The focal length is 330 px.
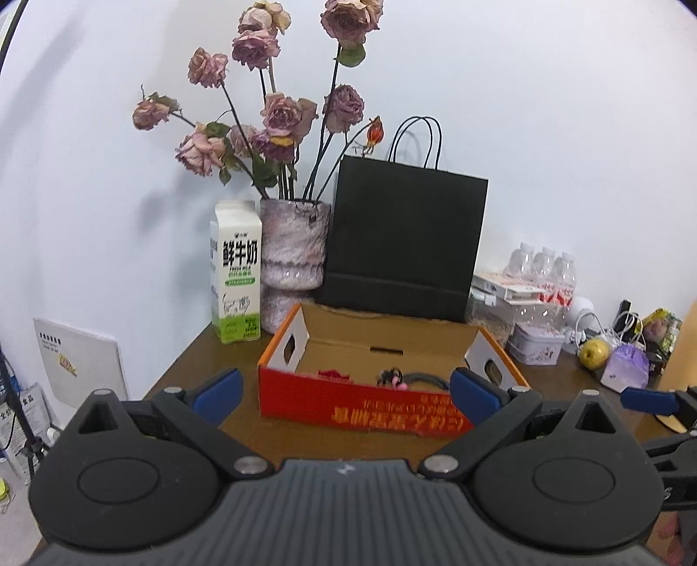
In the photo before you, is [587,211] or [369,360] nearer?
[369,360]

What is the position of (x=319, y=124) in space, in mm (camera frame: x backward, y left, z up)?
(-574, 52, 321)

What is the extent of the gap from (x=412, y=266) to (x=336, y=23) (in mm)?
391

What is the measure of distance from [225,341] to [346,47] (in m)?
0.477

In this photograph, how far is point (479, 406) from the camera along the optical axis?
10.9 cm

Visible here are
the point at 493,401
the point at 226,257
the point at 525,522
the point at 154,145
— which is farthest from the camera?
the point at 154,145

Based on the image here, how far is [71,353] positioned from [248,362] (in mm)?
735

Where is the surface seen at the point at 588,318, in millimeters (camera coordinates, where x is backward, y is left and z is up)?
(-607, -566, -67)

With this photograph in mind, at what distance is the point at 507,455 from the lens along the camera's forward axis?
0.058 meters

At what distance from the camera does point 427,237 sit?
20.69 inches

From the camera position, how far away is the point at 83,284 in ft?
2.179

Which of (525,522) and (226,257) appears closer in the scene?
(525,522)

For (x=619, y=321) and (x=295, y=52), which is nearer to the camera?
(x=295, y=52)

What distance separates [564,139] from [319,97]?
553mm

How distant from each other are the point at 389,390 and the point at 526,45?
775 mm

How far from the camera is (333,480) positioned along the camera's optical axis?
0.055m

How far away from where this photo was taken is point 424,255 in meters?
0.534

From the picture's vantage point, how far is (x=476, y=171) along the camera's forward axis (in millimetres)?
597

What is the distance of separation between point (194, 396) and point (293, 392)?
9.93 inches

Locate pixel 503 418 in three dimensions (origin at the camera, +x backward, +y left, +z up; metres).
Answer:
(-0.076, -0.043, -0.035)

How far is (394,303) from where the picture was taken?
0.555 meters

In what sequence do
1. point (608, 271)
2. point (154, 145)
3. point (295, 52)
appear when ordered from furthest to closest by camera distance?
point (608, 271)
point (154, 145)
point (295, 52)

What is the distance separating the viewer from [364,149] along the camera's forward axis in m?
0.386
